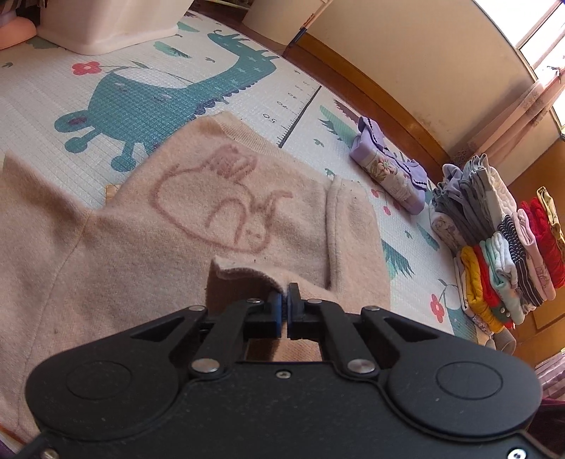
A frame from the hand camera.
Say how far the sweater @ (198, 211) is from the mat @ (219, 63). I need it in centimetres.
Answer: My estimate is 45.5 centimeters.
what depth is the point at (90, 122) at
I need it in centimetres.
Answer: It's 23.7 centimeters away.
Compare the mat @ (219, 63) with the sweater @ (198, 211): which one is closer to the camera?
Answer: The sweater is closest.
Compared with the folded purple garment @ (388, 169), is the point at (81, 107) farther from the camera?
Answer: no
depth from camera for the point at (253, 415)
I need it in centimetres.
Answer: Approximately 4.5 centimeters.
distance from camera to the point at (214, 106), in centimetres?
Answer: Depth: 39.3 centimeters.
